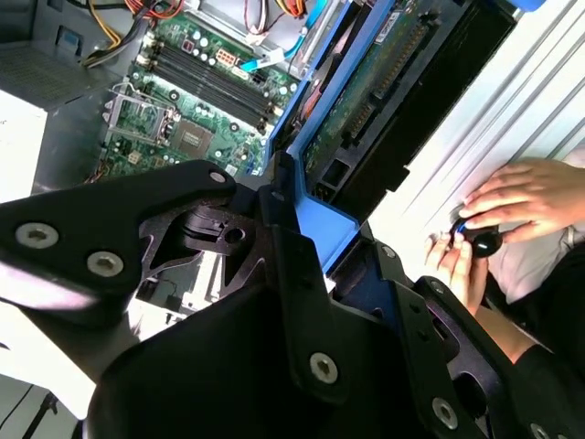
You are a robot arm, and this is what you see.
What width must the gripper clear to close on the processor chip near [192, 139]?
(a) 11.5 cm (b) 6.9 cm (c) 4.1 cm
(c) 4.1 cm
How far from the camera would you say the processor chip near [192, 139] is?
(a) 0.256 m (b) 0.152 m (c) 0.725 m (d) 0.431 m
(d) 0.431 m
